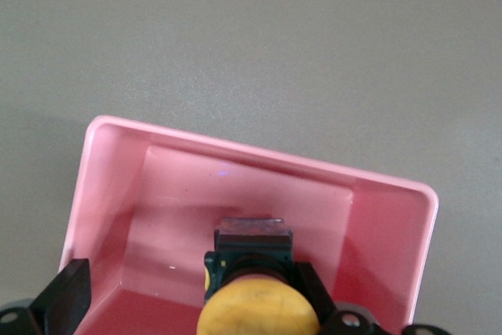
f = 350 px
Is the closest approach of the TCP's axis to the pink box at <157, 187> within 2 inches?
Yes.

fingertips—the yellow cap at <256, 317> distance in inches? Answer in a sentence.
From the end effector fingertips to the yellow cap at <256, 317> it is 2.3 inches.

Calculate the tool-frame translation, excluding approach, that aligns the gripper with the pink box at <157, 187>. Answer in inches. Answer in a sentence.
The sideways and vertical offset from the gripper's axis to the pink box at <157, 187> is 1.0 inches left and 1.1 inches up.

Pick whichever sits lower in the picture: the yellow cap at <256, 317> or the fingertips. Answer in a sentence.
The yellow cap at <256, 317> is lower in the picture.

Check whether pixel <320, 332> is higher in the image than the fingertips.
No.

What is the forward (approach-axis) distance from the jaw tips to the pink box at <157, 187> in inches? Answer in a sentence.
The approach-axis offset between the TCP and the pink box at <157, 187> is 1.9 inches.

